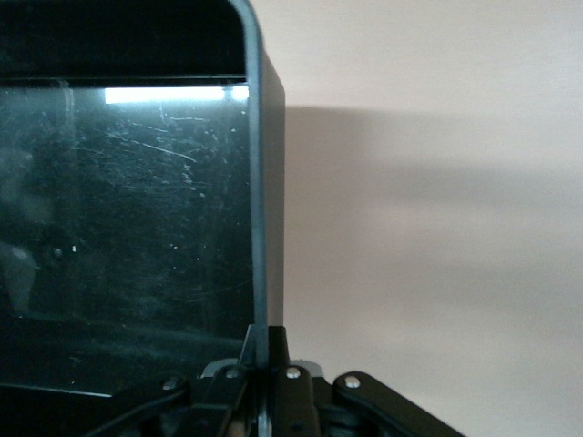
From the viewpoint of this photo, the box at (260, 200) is 4.3 inches away.
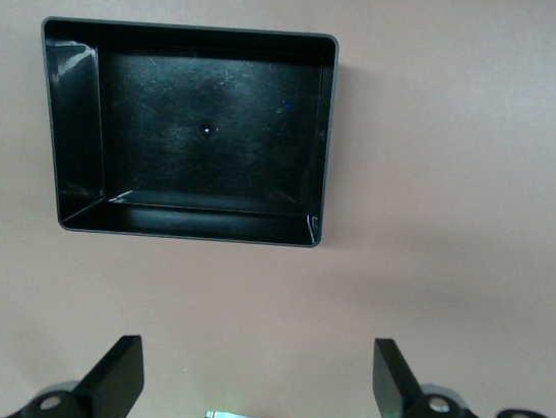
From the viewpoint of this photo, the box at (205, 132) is 21.3 inches away.
